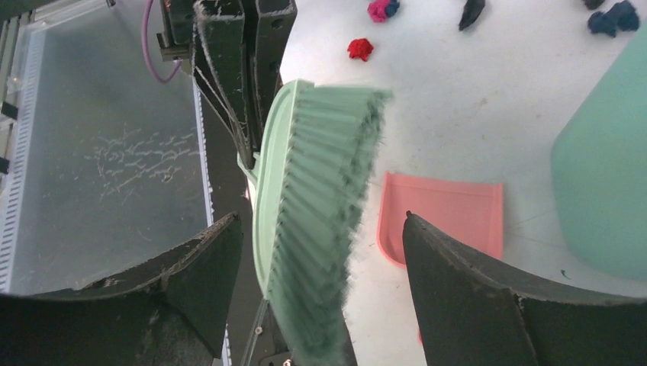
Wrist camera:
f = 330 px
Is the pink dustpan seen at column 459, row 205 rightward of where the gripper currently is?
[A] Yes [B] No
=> [A]
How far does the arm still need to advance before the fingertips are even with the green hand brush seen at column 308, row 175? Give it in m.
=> 0.012m
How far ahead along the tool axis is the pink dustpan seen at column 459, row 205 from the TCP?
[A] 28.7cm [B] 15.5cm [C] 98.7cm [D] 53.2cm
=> [B]
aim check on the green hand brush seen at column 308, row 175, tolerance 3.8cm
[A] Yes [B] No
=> [A]
